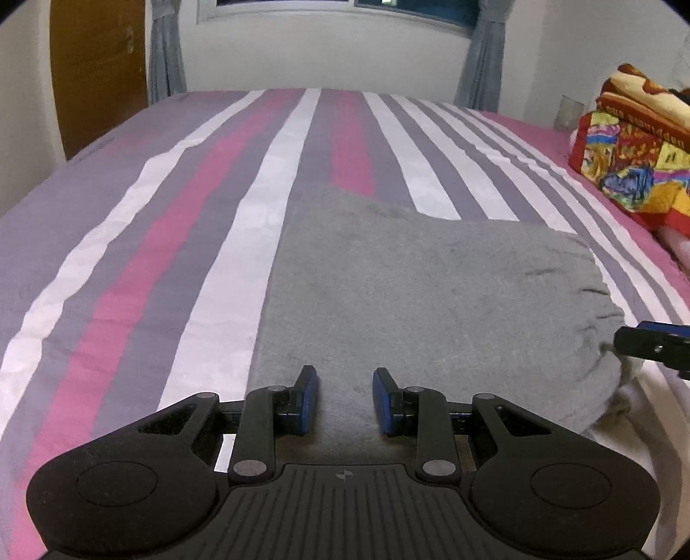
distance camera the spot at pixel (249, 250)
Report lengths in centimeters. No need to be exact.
29 centimeters
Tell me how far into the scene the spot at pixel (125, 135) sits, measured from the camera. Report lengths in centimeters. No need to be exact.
58 centimeters
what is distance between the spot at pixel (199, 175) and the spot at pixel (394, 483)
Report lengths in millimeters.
462 millimeters
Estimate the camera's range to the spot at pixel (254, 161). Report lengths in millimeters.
441 millimeters
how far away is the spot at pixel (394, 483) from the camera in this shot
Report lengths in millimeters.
58 millimeters
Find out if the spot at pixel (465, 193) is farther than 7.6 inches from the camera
Yes
